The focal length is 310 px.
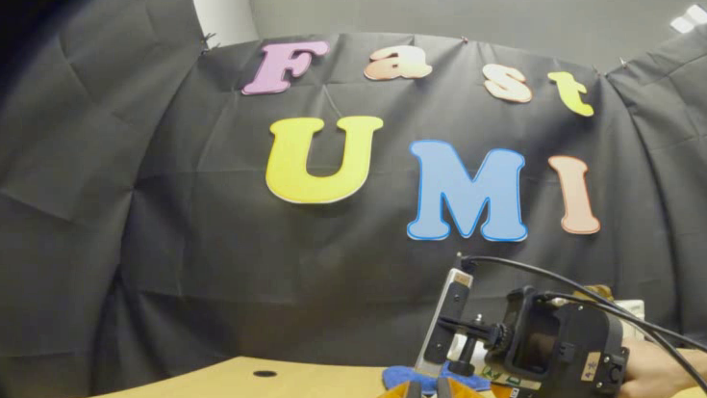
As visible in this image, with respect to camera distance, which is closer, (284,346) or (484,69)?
(284,346)

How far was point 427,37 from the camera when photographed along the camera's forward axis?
3.784ft

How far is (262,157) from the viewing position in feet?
3.04

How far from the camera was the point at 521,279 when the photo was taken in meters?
0.74

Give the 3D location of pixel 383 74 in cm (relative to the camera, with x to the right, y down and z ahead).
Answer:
(8.0, -51.7, 105.1)

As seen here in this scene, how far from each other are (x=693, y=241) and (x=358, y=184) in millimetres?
1085

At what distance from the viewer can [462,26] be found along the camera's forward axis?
1262mm

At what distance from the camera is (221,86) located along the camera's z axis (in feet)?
3.53

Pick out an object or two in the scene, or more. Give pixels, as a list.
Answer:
- cable (699, 380)
- blue cloth (398, 376)

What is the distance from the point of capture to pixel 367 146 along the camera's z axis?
3.014 ft

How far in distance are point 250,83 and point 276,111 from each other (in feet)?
0.76

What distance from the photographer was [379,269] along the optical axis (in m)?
0.80

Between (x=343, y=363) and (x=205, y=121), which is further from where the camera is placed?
(x=205, y=121)

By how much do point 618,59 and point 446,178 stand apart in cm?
142.5

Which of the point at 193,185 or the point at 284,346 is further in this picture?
the point at 193,185

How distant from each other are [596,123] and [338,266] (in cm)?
112.7

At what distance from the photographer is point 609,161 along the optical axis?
33.47 inches

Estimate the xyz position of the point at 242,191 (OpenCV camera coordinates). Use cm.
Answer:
(-33.4, -3.6, 89.1)
